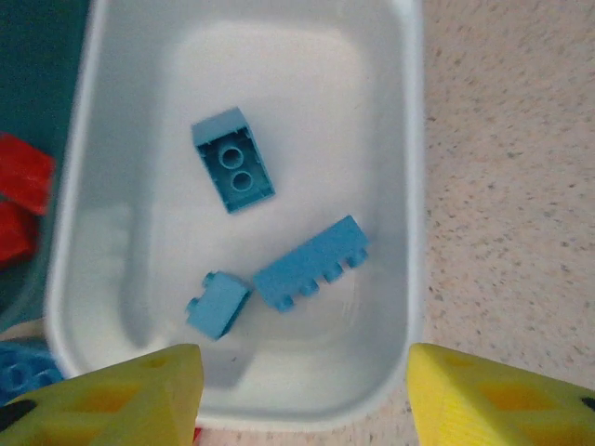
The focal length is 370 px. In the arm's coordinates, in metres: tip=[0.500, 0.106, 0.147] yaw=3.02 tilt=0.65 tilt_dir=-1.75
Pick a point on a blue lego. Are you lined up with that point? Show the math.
Blue lego: at (292, 274)
Going straight down, the gripper lands at: (295, 325)
Error right in the picture ≈ -0.002 m
Error up in the picture ≈ 0.028 m
Picture right, in the arm's axes = (cos(yaw), sin(yaw)) = (cos(3.02), sin(3.02)) = (-0.993, 0.121)
Picture up, in the arm's axes = (-sin(yaw), cos(yaw)) = (-0.121, -0.993)
Move = error right × picture right + error up × picture up = -0.002 × (-0.993, 0.121) + 0.028 × (-0.121, -0.993) = (-0.001, -0.028) m
New position = tip + move = (0.500, 0.106) + (-0.001, -0.028) = (0.499, 0.078) m
Distance to move = √((-0.001)² + (-0.028)²) = 0.028 m
Lined up (within 0.02 m)? 0.028 ≥ 0.02, so no
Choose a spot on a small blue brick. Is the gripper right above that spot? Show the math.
Small blue brick: at (214, 313)
Going straight down, the gripper lands at: (295, 325)
Error right in the picture ≈ -0.042 m
Error up in the picture ≈ 0.008 m
Picture right, in the arm's axes = (cos(yaw), sin(yaw)) = (cos(3.02), sin(3.02)) = (-0.993, 0.121)
Picture up, in the arm's axes = (-sin(yaw), cos(yaw)) = (-0.121, -0.993)
Move = error right × picture right + error up × picture up = -0.042 × (-0.993, 0.121) + 0.008 × (-0.121, -0.993) = (0.041, -0.013) m
New position = tip + move = (0.500, 0.106) + (0.041, -0.013) = (0.541, 0.093) m
Distance to move = √(0.041² + (-0.013)²) = 0.043 m
Lined up (within 0.02 m)? 0.043 ≥ 0.02, so no
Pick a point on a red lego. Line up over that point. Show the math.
Red lego: at (25, 167)
Going straight down, the gripper lands at: (295, 325)
Error right in the picture ≈ -0.155 m
Error up in the picture ≈ 0.091 m
Picture right, in the arm's axes = (cos(yaw), sin(yaw)) = (cos(3.02), sin(3.02)) = (-0.993, 0.121)
Picture up, in the arm's axes = (-sin(yaw), cos(yaw)) = (-0.121, -0.993)
Move = error right × picture right + error up × picture up = -0.155 × (-0.993, 0.121) + 0.091 × (-0.121, -0.993) = (0.143, -0.109) m
New position = tip + move = (0.500, 0.106) + (0.143, -0.109) = (0.643, -0.003) m
Distance to move = √(0.143² + (-0.109)²) = 0.180 m
Lined up to begin with (within 0.02 m)? 0.180 ≥ 0.02, so no
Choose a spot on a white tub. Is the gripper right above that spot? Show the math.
White tub: at (323, 76)
Going straight down, the gripper lands at: (295, 325)
Error right in the picture ≈ 0.019 m
Error up in the picture ≈ 0.157 m
Picture right, in the arm's axes = (cos(yaw), sin(yaw)) = (cos(3.02), sin(3.02)) = (-0.993, 0.121)
Picture up, in the arm's axes = (-sin(yaw), cos(yaw)) = (-0.121, -0.993)
Move = error right × picture right + error up × picture up = 0.019 × (-0.993, 0.121) + 0.157 × (-0.121, -0.993) = (-0.038, -0.154) m
New position = tip + move = (0.500, 0.106) + (-0.038, -0.154) = (0.462, -0.048) m
Distance to move = √((-0.038)² + (-0.154)²) = 0.159 m
Lined up (within 0.02 m)? 0.159 ≥ 0.02, so no
